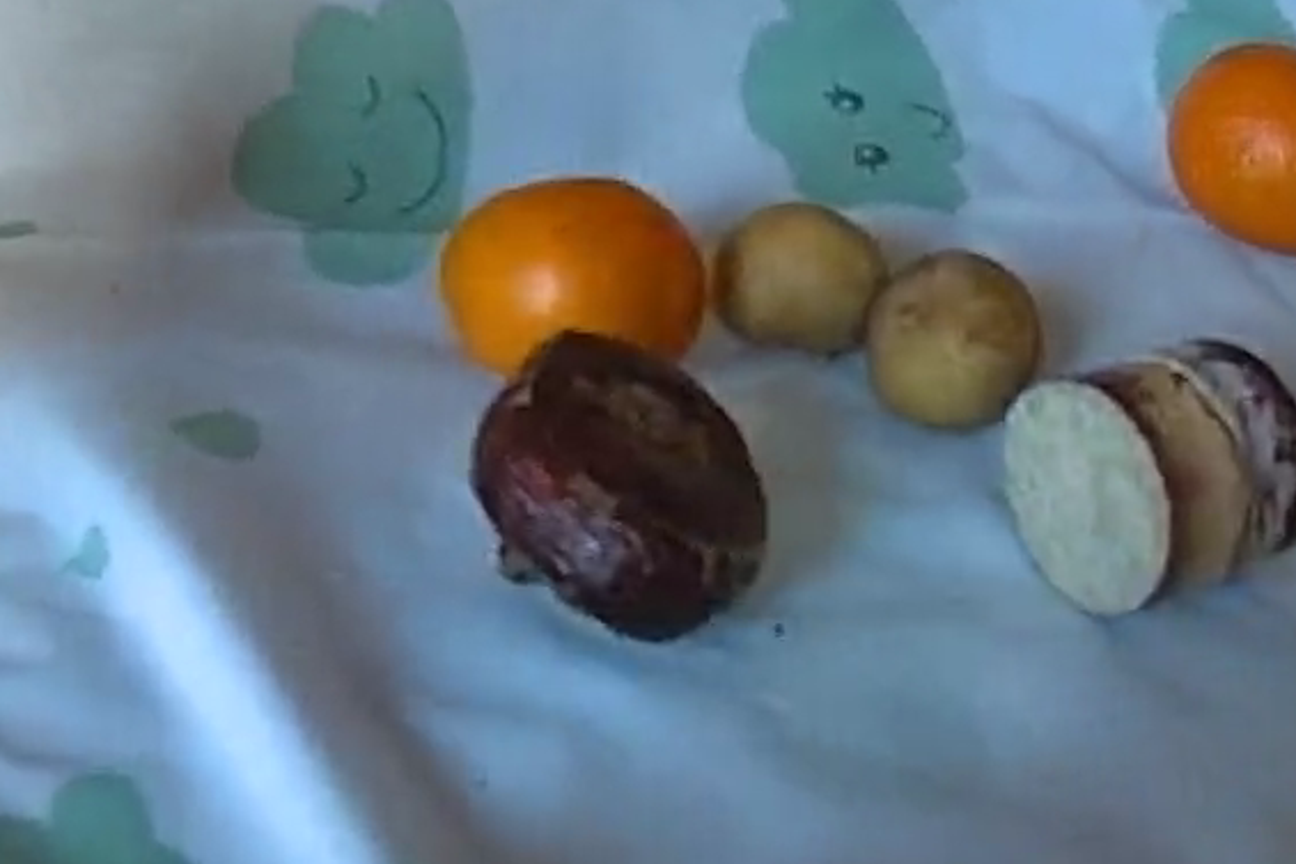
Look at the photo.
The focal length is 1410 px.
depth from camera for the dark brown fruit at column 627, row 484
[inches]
6.3 in
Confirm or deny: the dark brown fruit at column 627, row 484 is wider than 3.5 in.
no
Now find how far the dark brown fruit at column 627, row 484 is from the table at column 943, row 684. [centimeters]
4.9 cm
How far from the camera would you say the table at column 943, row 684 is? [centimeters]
17.5 cm
